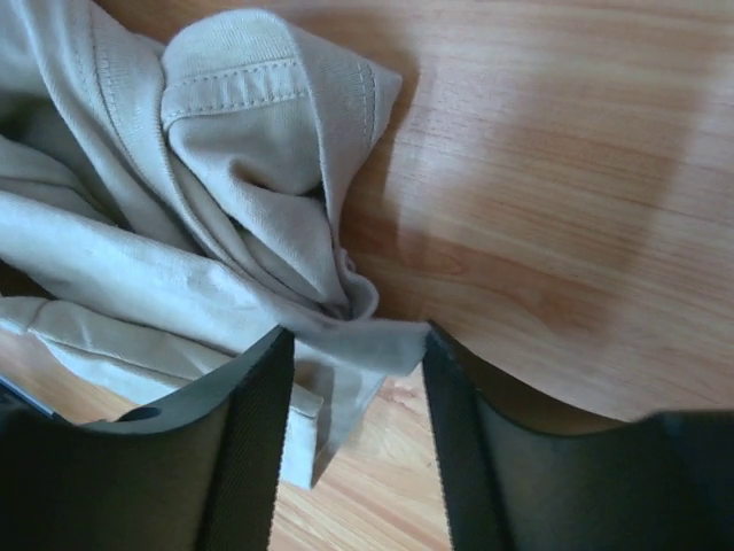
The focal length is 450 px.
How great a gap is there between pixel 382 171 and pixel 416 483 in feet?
0.433

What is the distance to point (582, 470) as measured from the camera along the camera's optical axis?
0.048 metres

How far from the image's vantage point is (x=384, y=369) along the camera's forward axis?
14.5 centimetres

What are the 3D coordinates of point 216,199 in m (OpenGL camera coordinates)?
(-0.042, 0.021, -0.127)

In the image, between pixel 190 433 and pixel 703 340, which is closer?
pixel 190 433

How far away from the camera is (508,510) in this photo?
64 millimetres

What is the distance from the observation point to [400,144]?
127mm

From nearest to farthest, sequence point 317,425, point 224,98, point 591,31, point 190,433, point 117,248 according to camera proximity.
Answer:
point 190,433 → point 591,31 → point 224,98 → point 117,248 → point 317,425

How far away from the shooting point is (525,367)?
0.138m

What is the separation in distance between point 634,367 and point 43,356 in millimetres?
392

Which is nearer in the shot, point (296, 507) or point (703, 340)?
point (703, 340)

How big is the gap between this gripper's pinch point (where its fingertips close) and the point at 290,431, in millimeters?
45

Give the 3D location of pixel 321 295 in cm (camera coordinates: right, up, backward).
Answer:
(-1.2, -0.7, -13.5)

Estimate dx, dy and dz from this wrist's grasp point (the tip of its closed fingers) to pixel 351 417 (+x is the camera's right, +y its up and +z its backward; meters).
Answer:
(-0.003, -0.033, -0.017)

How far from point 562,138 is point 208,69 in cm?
9.2

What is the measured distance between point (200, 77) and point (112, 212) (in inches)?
2.58

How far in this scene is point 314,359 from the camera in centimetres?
14.9

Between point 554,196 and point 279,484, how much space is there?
0.697 ft

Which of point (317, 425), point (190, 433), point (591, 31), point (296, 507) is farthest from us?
point (296, 507)

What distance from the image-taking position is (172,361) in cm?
16.4

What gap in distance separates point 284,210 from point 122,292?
0.071 meters

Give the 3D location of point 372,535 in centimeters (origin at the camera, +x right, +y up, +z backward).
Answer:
(0.5, -13.2, -22.1)

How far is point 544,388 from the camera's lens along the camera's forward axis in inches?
5.42

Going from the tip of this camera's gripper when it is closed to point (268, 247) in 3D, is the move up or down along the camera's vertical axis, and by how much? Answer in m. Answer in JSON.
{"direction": "up", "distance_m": 0.028}

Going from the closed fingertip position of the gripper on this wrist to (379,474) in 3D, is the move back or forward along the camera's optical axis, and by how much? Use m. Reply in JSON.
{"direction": "forward", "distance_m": 0.048}

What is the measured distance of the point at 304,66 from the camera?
105 mm

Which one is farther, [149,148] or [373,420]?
[373,420]
